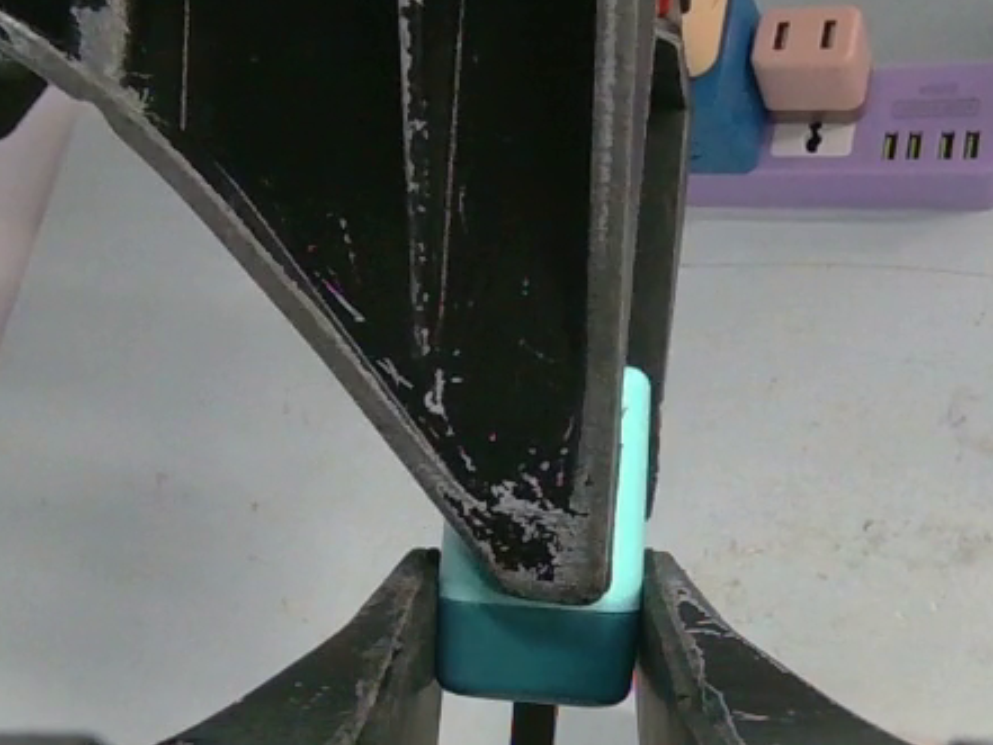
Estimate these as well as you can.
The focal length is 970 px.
### Quick check: width of the small pink plastic plug at pixel (813, 39) (centimeters)?
4.5

### Straight-line distance, the long purple plastic power strip at pixel (933, 133) to the blue cube adapter at pixel (528, 651) (centimeters)?
34.1

### Is the blue cube adapter at pixel (528, 651) nearer the camera than the small pink plastic plug at pixel (813, 39), or is it the reverse?
blue cube adapter

### The long purple plastic power strip — depth (centimeters)?
38.8

